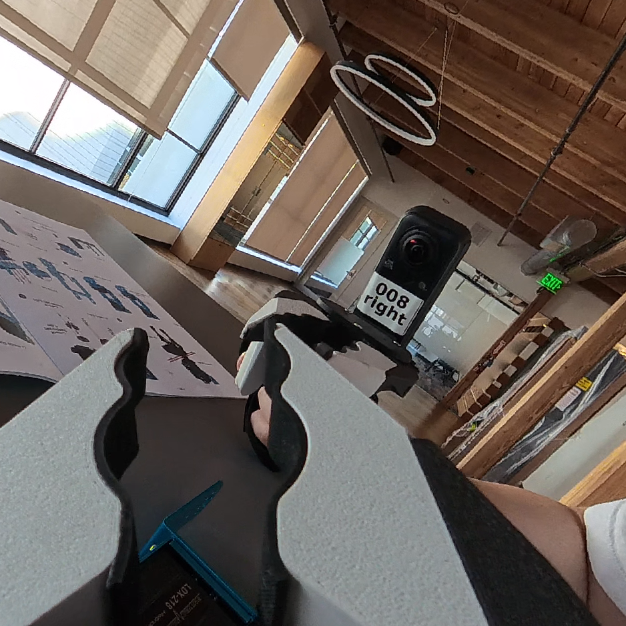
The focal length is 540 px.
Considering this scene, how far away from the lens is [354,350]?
29.9cm

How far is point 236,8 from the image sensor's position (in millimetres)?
5282

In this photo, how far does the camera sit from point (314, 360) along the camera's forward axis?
0.388 ft

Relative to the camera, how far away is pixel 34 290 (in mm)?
346

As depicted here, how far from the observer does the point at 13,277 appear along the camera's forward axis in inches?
13.49

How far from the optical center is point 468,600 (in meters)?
0.068

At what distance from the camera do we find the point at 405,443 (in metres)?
0.096

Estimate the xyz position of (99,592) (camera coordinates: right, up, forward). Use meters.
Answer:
(-0.027, -0.037, 0.062)

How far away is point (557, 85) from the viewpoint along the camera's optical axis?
565.0 cm

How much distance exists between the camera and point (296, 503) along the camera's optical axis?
7.9 cm
